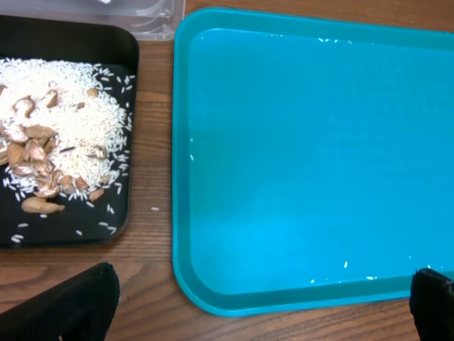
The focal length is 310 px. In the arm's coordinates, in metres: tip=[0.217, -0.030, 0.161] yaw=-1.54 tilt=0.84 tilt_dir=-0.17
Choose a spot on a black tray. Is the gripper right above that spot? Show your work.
Black tray: at (1, 36)
Spot straight below the gripper: (218, 284)
Gap right in the image ~ -0.196 m
Gap up in the image ~ 0.192 m
Image right, in the arm's axes = (cos(yaw), sin(yaw)) = (cos(-1.54), sin(-1.54)) = (0.031, -1.000)
Image up, in the arm's axes = (-sin(yaw), cos(yaw)) = (1.000, 0.031)
Move = gap right * image right + gap up * image up = -0.196 * (0.031, -1.000) + 0.192 * (1.000, 0.031) = (0.186, 0.202) m
Target = tip + move = (0.217, -0.030) + (0.186, 0.202) = (0.403, 0.172) m
Distance to move = sqrt(0.186**2 + 0.202**2) = 0.275 m
Lined up (within 0.02 m)? 0.275 >= 0.02, so no
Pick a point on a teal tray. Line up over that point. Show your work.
Teal tray: at (360, 174)
Spot straight below the gripper: (218, 284)
Gap right in the image ~ 0.136 m
Gap up in the image ~ 0.107 m
Image right, in the arm's axes = (cos(yaw), sin(yaw)) = (cos(-1.54), sin(-1.54)) = (0.031, -1.000)
Image up, in the arm's axes = (-sin(yaw), cos(yaw)) = (1.000, 0.031)
Move = gap right * image right + gap up * image up = 0.136 * (0.031, -1.000) + 0.107 * (1.000, 0.031) = (0.111, -0.133) m
Target = tip + move = (0.217, -0.030) + (0.111, -0.133) = (0.328, -0.163) m
Distance to move = sqrt(0.111**2 + (-0.133)**2) = 0.173 m
Lined up to begin with (within 0.02 m)? 0.173 >= 0.02, so no
